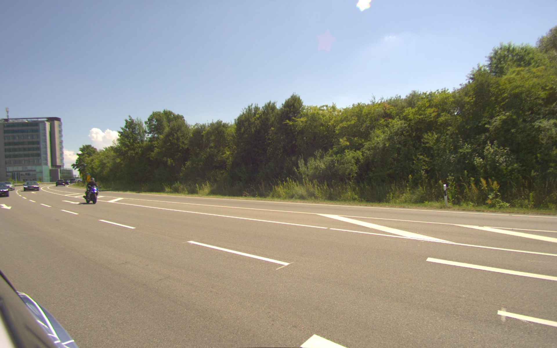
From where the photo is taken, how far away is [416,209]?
12.9 m

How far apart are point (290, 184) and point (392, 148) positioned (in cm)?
749

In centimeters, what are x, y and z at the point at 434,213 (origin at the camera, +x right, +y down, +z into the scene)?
(617, 152, 1115)

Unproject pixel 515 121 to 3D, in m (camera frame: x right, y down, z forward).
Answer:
(12.14, -2.55, 14.60)

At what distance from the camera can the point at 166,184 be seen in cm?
3394

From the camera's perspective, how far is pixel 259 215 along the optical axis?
11316mm

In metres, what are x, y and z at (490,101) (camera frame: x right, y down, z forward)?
(12.20, -3.95, 16.30)

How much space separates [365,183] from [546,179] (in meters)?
8.23

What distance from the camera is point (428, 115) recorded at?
17037 millimetres

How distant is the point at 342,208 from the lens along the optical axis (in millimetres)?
13494

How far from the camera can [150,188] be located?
3442cm

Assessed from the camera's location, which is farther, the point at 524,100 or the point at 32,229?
the point at 524,100

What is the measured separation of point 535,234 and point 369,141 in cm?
1197

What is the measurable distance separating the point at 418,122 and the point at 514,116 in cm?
476

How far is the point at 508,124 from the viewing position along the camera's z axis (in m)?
14.5

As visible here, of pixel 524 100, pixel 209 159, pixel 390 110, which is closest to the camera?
pixel 524 100

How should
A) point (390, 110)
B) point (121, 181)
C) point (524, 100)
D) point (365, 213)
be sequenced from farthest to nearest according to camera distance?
point (121, 181) > point (390, 110) > point (524, 100) > point (365, 213)

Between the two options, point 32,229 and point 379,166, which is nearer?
point 32,229

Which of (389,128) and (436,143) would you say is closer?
(436,143)

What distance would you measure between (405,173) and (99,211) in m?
16.6

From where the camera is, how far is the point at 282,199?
19.0m

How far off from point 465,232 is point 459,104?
1190cm

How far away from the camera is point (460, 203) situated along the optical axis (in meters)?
14.1
